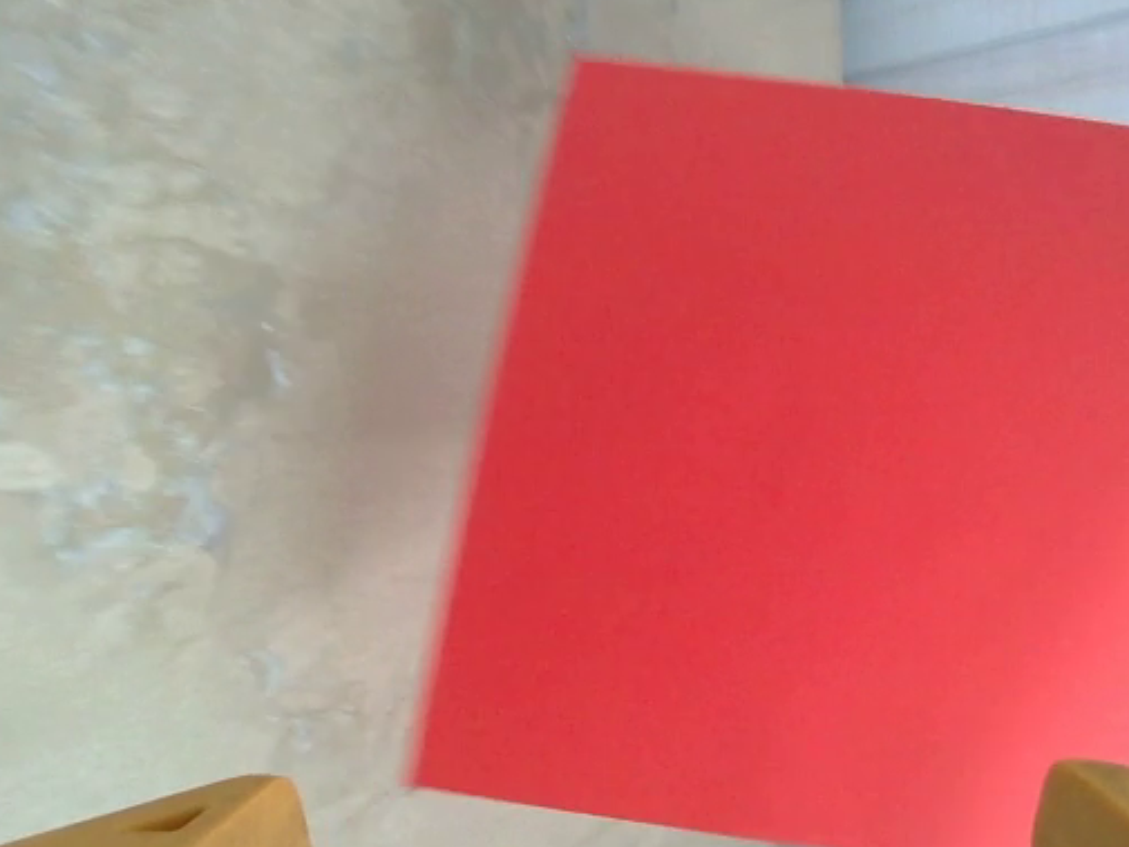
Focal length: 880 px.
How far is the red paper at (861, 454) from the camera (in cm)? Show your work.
Real size ≈ 17.6 cm
Edge pixels: (797, 841), (921, 102)
Size in pixels = sqrt((921 - 797)^2 + (841 - 102)^2) = 749 px
Depth = focal length * real size / size in pixels = 880 * 17.6 / 749 = 20.7 cm
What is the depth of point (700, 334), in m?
0.204
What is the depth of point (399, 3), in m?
0.268
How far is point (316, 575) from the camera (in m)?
0.240
